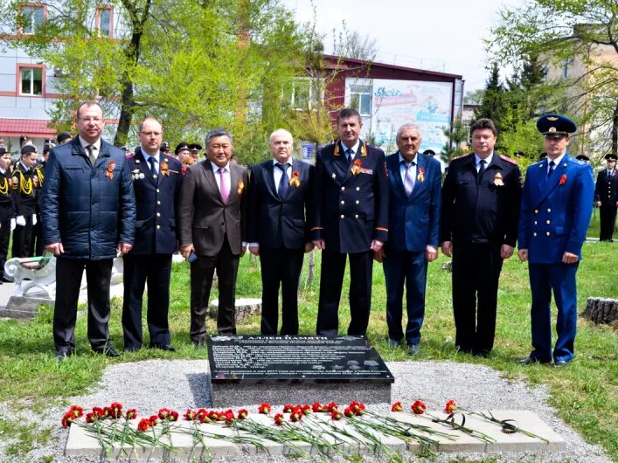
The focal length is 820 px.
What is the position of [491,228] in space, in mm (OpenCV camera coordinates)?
(1694, -28, 7631)

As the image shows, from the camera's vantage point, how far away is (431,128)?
51643 mm

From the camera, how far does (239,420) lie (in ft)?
18.1

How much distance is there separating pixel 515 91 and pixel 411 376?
23.9m

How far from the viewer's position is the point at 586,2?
2600cm

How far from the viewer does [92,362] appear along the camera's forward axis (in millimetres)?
6974

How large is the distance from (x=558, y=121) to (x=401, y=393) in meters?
2.89

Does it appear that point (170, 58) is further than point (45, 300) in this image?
Yes

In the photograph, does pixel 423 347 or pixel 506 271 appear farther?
pixel 506 271

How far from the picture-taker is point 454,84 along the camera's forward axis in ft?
167

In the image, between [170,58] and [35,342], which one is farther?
[170,58]

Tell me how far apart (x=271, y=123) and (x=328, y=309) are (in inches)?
612

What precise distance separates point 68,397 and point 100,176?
2.00 meters

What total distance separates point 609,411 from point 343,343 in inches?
82.4

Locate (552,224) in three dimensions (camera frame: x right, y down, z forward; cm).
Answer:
(218, -7, 737)

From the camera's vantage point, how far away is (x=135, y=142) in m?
22.4

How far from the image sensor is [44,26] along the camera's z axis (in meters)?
21.7

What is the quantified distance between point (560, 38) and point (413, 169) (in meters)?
21.2

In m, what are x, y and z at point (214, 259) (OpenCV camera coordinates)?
(-0.88, 0.27, 7.69)

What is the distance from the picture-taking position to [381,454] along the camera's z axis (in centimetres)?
522

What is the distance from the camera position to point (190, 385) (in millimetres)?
6448

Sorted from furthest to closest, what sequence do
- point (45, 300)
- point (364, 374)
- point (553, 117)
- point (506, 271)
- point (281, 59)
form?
point (281, 59), point (506, 271), point (45, 300), point (553, 117), point (364, 374)

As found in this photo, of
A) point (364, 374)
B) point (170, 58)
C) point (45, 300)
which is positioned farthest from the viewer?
point (170, 58)
